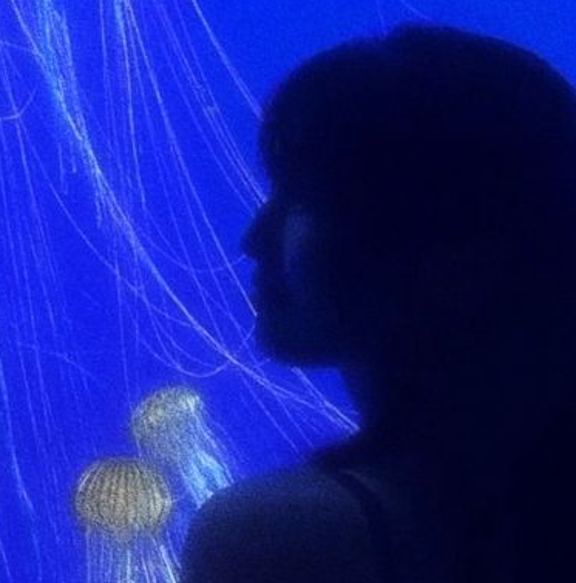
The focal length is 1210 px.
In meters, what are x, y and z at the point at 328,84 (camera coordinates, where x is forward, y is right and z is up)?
(1.13, 0.04, 0.19)

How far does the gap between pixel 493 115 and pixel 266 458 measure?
0.86 m

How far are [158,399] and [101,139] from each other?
40 cm

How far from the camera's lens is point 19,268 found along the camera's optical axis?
1795 millimetres

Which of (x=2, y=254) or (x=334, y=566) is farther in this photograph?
(x=2, y=254)

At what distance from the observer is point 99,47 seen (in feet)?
5.93

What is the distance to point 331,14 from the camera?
5.93 feet

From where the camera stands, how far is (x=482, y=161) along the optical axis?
1.08 metres

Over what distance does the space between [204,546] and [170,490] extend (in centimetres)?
92

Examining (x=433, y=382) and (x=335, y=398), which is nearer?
(x=433, y=382)

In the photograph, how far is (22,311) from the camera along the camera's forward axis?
180cm

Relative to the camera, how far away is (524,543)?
1.10 meters

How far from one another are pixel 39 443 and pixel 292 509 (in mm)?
1021

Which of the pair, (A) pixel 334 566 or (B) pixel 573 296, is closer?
(A) pixel 334 566

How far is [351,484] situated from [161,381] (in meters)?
0.91

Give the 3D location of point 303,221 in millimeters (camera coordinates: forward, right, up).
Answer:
(1101, 14, 63)

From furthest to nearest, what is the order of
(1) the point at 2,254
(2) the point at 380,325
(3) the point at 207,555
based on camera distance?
(1) the point at 2,254 > (2) the point at 380,325 > (3) the point at 207,555

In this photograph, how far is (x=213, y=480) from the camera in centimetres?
178

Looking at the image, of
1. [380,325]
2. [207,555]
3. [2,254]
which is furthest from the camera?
[2,254]

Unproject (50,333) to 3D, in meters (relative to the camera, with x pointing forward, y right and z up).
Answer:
(1.81, -0.36, -0.06)

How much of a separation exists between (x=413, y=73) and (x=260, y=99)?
0.72m

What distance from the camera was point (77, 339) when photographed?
5.97 ft

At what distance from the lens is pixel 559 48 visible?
5.93ft
